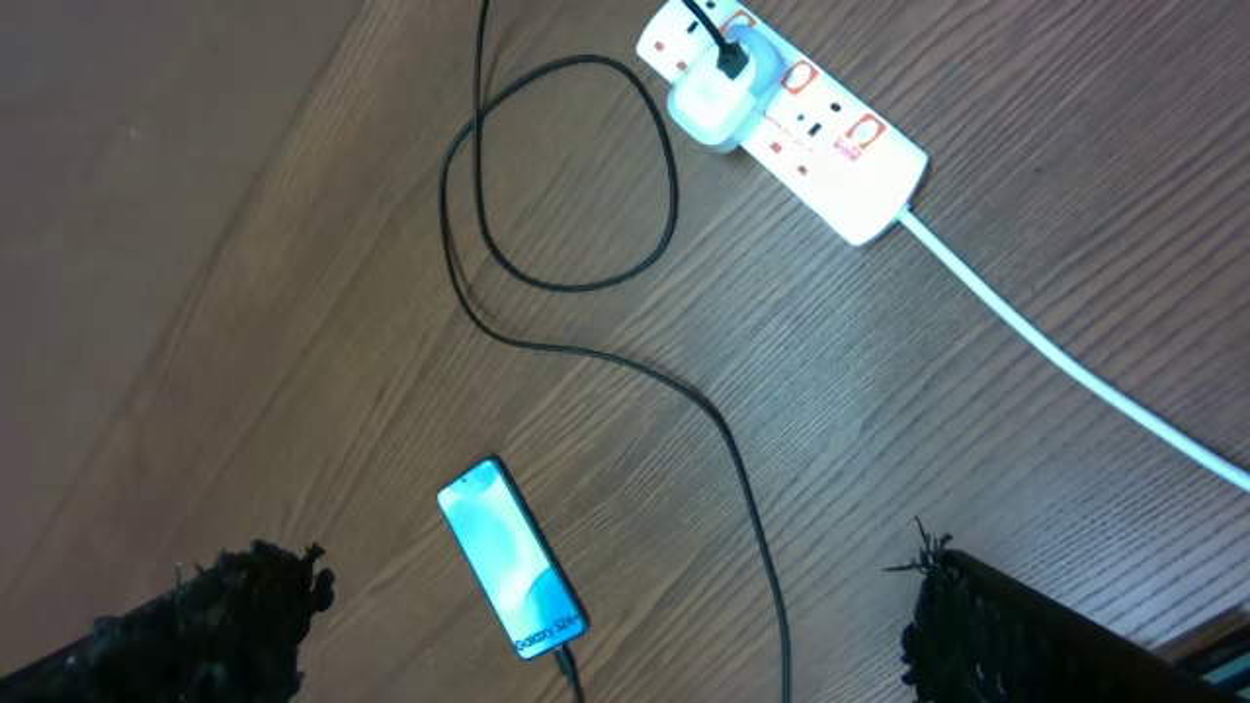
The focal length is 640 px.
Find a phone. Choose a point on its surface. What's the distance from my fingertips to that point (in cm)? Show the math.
Where the fingertips would meet: at (617, 581), depth ~ 9.5 cm
Phone: at (489, 516), depth ~ 52.5 cm
Forward = object depth - fingertip depth = 52.5 - 9.5 = 43.0 cm
Right of the fingertips ~ -10.7 cm
Down from the fingertips ~ 10.4 cm
Total distance = sqrt(forward**2 + right**2 + down**2) = sqrt(43.0**2 + (-10.7)**2 + 10.4**2) = 45.5 cm
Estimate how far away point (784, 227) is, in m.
0.421
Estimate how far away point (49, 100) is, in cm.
46.6
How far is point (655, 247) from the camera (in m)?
0.460
